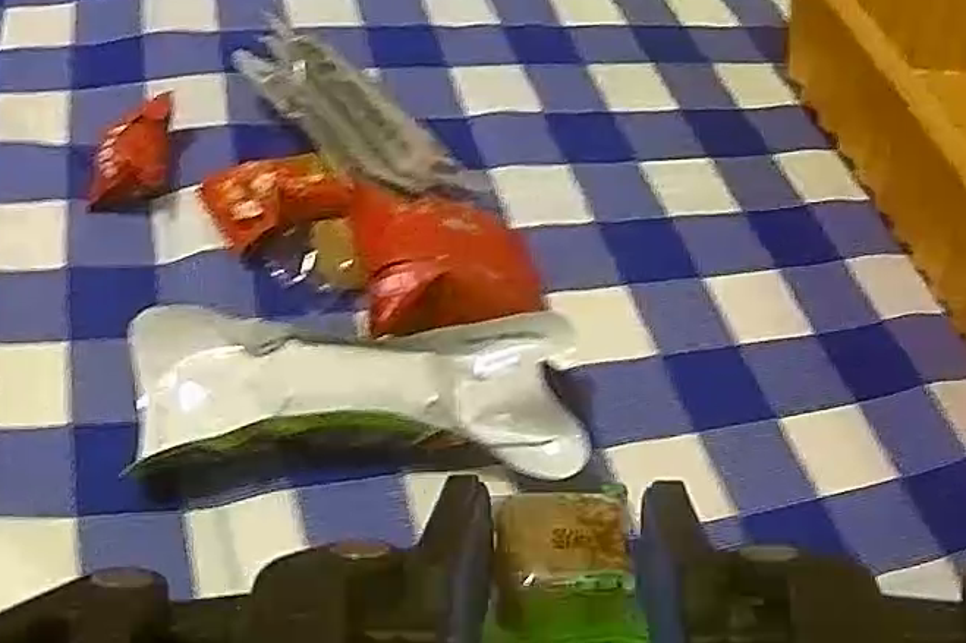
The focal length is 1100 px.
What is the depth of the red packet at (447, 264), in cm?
29.8
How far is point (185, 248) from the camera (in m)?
0.310
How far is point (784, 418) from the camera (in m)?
0.311
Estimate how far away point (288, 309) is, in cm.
29.9
